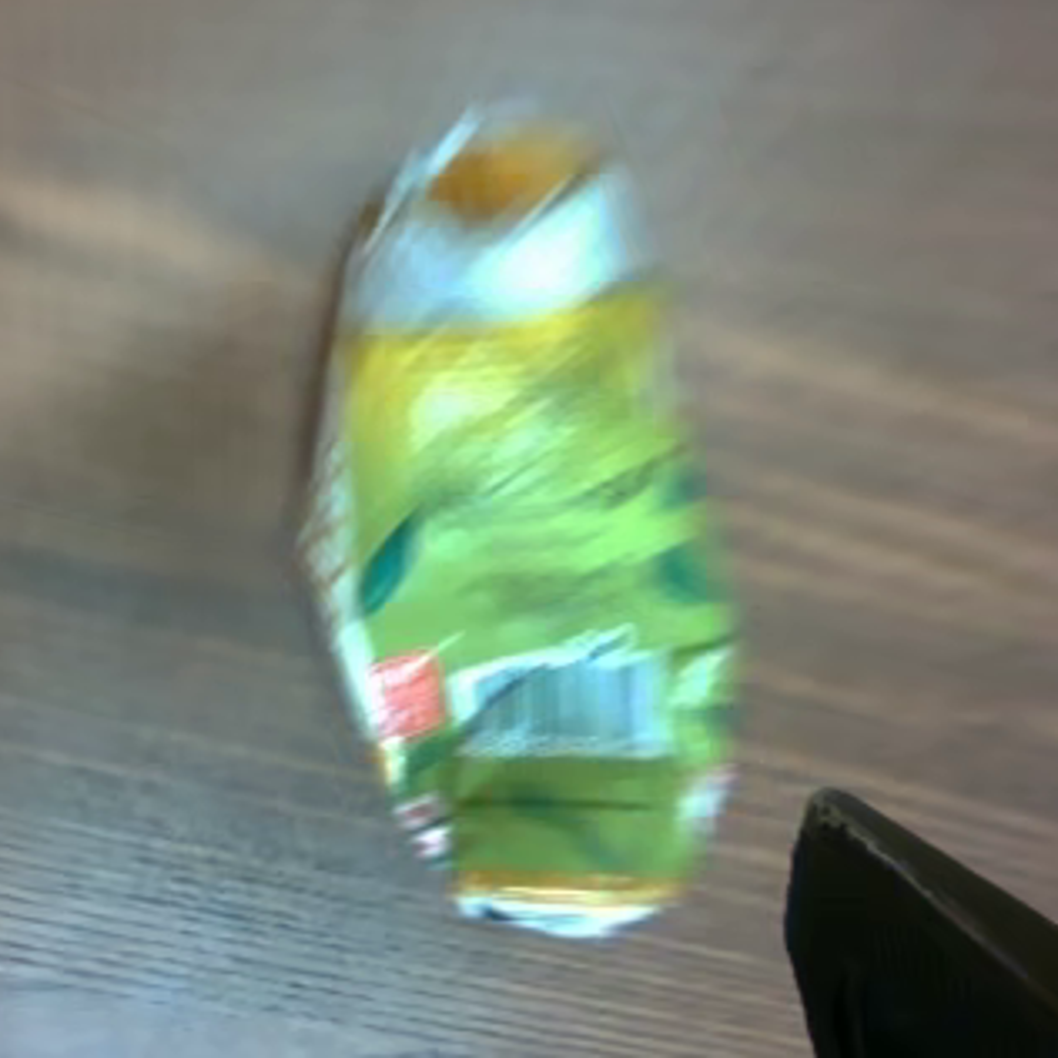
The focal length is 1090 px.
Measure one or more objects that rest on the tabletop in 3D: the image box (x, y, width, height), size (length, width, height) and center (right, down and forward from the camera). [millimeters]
green snack packet: [301, 117, 436, 820]; [133, 68, 50]; [-4, -2, 197] mm

